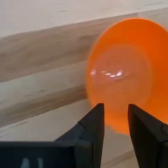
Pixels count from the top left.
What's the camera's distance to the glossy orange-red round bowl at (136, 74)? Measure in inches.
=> 7.7 inches
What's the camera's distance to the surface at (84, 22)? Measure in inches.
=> 7.1 inches
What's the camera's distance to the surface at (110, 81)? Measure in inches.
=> 7.4 inches
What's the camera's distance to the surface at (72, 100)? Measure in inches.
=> 7.2 inches
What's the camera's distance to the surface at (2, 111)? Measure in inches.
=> 6.6 inches
